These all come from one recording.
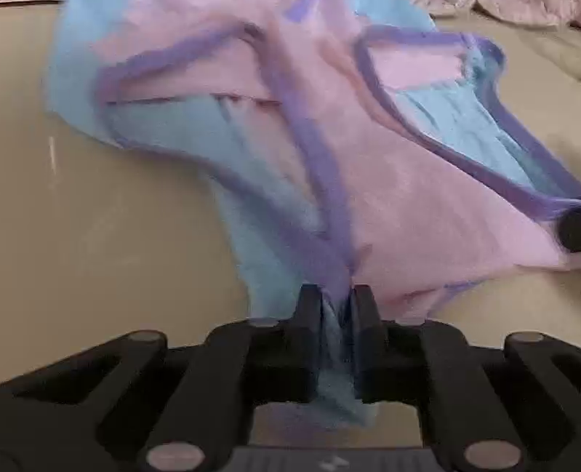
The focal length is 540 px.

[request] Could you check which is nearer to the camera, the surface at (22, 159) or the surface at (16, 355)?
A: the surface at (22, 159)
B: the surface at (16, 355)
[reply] B
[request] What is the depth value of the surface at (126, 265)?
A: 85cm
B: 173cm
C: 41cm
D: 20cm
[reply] D
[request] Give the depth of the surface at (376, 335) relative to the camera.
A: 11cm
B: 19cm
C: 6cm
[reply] A
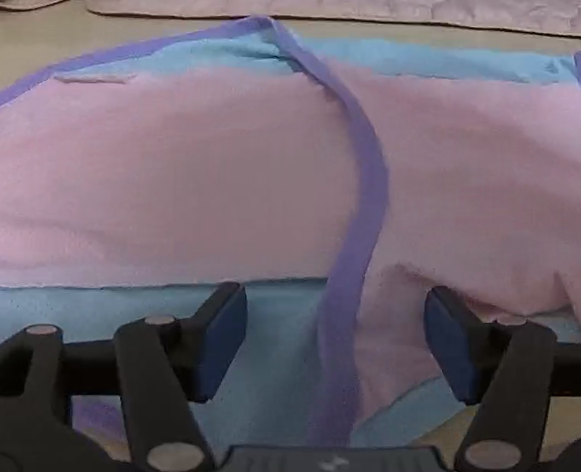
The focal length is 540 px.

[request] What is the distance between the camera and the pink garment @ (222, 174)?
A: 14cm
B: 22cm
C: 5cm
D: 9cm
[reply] B
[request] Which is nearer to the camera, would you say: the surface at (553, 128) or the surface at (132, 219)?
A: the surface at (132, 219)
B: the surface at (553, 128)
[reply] A
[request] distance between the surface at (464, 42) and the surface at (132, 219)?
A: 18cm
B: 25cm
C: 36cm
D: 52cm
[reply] B
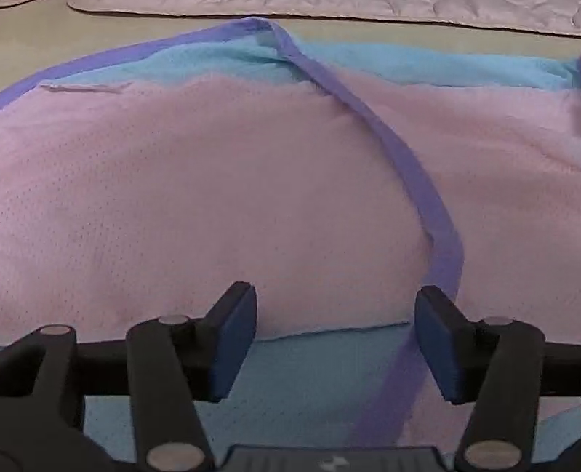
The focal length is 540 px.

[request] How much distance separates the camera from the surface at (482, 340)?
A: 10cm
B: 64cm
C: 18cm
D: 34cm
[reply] A
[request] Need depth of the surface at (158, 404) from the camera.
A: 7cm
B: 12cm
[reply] A
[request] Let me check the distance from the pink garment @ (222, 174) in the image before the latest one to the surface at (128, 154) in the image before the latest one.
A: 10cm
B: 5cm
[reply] B
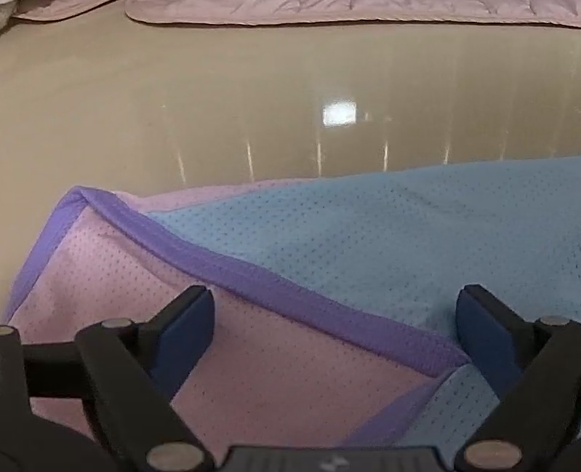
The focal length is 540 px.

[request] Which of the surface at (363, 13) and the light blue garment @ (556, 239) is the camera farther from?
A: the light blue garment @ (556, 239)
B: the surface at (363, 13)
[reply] B
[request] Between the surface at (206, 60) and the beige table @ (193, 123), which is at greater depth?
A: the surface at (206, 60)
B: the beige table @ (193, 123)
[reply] A
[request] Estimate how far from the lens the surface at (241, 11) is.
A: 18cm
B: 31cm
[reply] B
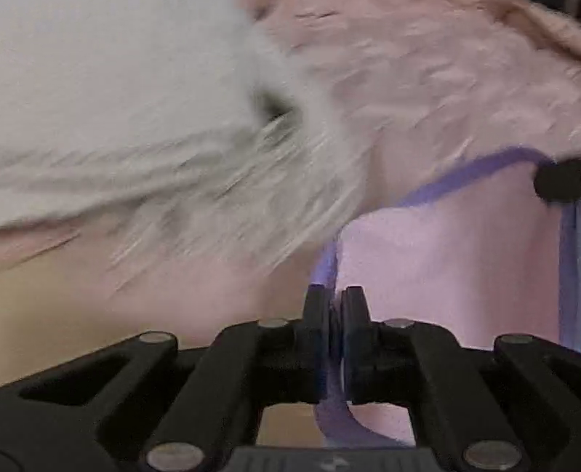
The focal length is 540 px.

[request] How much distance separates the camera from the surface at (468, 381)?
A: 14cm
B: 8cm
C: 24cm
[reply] B
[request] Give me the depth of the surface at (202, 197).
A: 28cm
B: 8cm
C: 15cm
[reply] A
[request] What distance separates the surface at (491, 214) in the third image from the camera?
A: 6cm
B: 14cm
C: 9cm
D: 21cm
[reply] D
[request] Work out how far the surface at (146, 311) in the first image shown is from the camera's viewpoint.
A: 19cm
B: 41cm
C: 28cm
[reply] A
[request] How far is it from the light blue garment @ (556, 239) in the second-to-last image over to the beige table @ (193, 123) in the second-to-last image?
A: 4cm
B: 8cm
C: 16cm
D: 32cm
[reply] C
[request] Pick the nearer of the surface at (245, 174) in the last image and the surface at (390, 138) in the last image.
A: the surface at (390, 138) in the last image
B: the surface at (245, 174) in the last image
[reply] B
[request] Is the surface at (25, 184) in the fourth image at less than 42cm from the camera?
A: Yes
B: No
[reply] A
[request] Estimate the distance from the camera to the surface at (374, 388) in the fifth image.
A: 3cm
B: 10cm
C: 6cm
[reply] B
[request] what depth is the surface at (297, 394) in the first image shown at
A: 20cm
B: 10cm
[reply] B
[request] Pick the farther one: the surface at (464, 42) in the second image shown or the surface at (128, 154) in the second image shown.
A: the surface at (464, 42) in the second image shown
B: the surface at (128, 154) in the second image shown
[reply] A
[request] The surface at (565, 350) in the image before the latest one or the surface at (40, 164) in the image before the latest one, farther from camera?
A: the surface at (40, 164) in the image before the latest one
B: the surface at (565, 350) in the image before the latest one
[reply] A
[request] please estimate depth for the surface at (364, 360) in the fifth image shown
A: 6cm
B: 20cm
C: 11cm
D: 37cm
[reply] C
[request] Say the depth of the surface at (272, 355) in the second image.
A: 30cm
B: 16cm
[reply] B
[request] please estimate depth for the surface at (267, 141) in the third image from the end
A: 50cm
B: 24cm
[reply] B
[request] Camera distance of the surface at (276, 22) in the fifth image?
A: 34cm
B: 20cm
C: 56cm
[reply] C
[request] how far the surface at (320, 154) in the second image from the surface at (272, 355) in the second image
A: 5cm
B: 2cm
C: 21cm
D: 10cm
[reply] D
